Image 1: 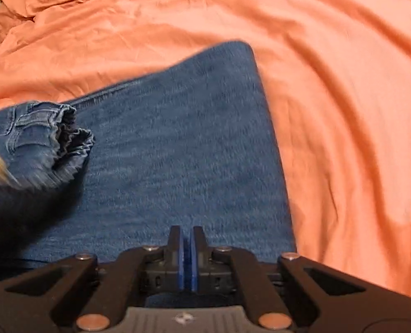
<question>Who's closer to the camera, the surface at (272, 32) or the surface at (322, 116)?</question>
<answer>surface at (322, 116)</answer>
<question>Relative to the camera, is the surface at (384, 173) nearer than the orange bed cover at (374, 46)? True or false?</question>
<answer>true</answer>
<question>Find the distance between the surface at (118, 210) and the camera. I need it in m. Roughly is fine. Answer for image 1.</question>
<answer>0.21</answer>
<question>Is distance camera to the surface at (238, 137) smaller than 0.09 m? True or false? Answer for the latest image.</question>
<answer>false</answer>
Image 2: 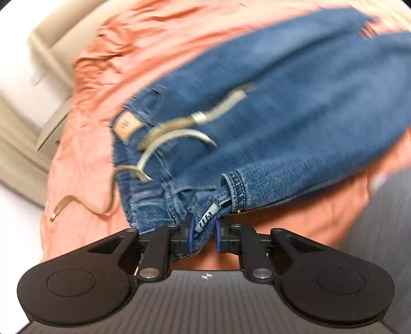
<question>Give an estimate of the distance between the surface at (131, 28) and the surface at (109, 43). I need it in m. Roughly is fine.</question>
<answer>0.14</answer>
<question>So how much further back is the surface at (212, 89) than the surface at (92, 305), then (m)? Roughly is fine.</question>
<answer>0.22</answer>
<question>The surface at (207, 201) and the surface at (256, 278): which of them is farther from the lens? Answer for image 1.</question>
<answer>surface at (207, 201)</answer>
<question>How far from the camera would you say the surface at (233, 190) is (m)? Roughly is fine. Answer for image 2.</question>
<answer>0.14</answer>
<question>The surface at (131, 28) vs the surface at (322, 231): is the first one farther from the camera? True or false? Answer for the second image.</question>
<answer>true</answer>
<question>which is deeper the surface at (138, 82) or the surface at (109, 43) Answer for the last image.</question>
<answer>surface at (109, 43)</answer>
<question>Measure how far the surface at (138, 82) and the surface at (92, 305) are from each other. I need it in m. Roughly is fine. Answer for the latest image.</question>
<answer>0.48</answer>
